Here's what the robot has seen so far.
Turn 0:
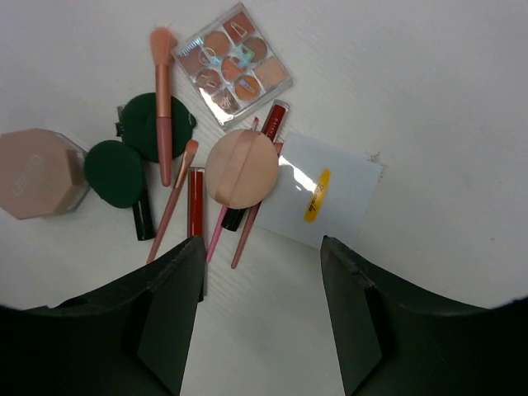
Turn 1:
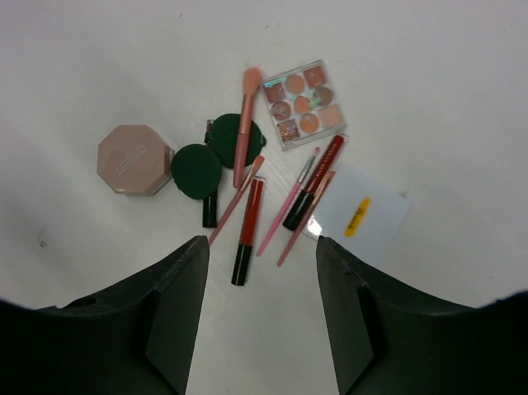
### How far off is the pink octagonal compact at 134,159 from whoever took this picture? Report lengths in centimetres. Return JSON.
{"estimate_cm": 29.2}

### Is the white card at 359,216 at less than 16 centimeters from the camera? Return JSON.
{"estimate": false}

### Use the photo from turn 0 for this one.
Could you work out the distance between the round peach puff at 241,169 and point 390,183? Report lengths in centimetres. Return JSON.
{"estimate_cm": 11.5}

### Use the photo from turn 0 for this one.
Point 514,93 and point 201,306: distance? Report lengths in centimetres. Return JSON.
{"estimate_cm": 29.1}

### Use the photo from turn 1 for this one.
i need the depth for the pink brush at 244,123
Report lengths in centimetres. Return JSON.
{"estimate_cm": 30.2}

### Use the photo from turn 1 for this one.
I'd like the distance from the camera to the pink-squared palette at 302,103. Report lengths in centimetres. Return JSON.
{"estimate_cm": 31.0}

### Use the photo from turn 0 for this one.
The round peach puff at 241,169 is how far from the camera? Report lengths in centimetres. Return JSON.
{"estimate_cm": 23.0}

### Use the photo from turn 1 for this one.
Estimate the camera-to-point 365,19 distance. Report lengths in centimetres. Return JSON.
{"estimate_cm": 31.6}

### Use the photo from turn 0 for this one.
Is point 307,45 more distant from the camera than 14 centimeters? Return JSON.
{"estimate": true}

